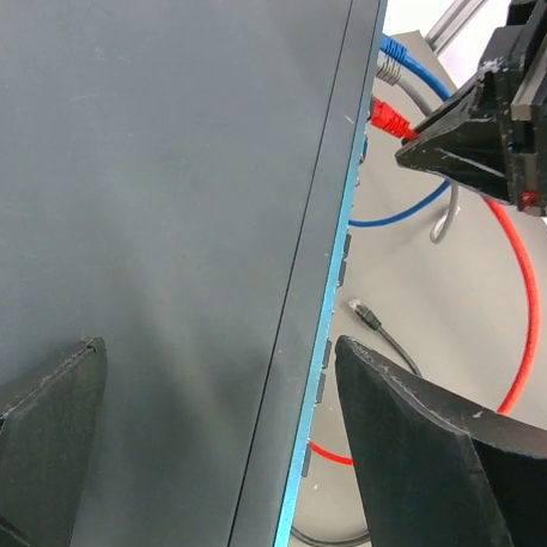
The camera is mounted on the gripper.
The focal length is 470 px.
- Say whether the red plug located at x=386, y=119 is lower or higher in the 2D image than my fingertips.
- Higher.
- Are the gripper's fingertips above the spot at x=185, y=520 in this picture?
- Yes.
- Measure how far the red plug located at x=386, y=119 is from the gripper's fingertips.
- 21.0 centimetres.
